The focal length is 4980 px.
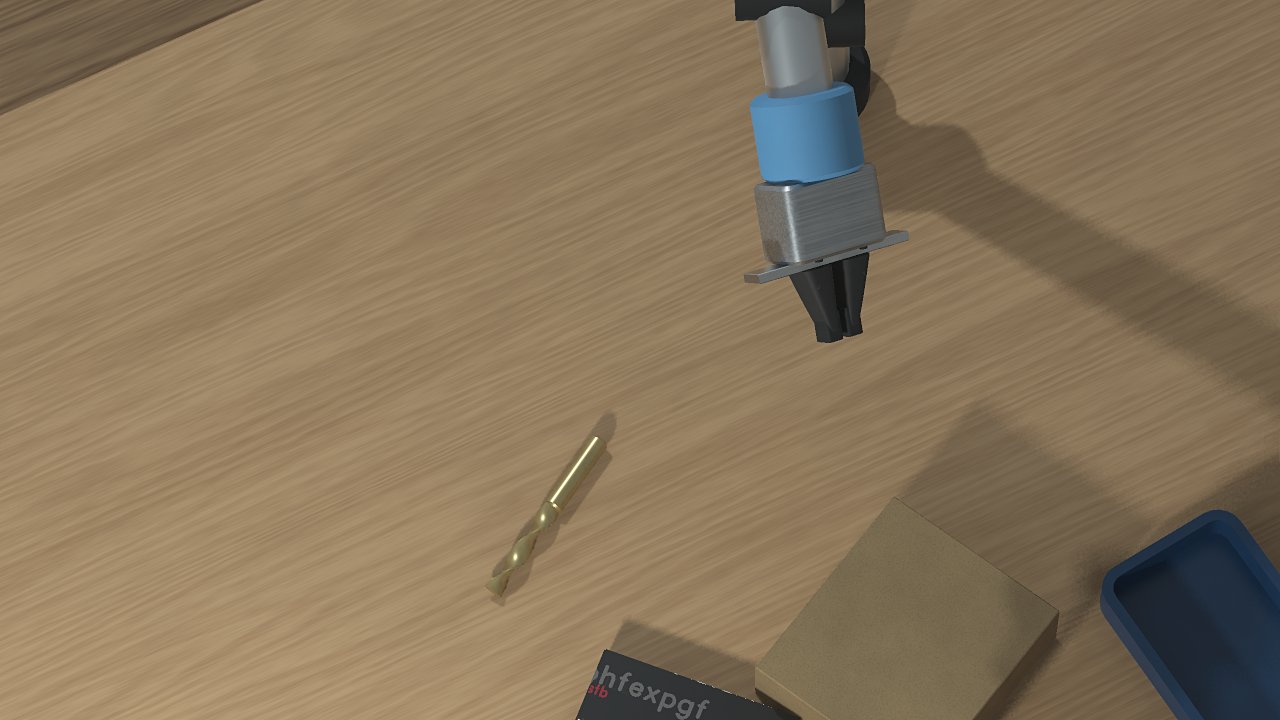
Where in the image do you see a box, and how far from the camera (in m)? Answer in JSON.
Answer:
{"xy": [907, 632], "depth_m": 3.093}

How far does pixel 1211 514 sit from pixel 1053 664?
138 millimetres

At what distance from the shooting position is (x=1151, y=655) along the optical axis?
310.4 cm

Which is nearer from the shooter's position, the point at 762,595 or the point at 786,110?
the point at 786,110

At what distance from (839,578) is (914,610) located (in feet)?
0.168

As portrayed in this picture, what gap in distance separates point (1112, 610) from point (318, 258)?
0.572 meters

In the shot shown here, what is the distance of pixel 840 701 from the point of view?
3075 millimetres

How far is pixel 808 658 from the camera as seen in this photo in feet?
10.128

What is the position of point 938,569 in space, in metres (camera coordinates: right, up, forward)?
(0.187, -0.131, 3.109)

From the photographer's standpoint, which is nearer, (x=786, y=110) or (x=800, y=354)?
(x=786, y=110)

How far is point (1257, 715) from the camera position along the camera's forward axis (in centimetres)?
311.0

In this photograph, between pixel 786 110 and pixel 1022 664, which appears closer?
pixel 786 110

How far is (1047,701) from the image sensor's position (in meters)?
3.120

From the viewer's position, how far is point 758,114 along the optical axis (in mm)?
2925

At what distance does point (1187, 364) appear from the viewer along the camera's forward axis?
10.543 feet

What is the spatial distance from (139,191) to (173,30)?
2.707ft

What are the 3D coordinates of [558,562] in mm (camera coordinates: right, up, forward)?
(-52, -129, 3168)

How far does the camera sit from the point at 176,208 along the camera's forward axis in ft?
10.758
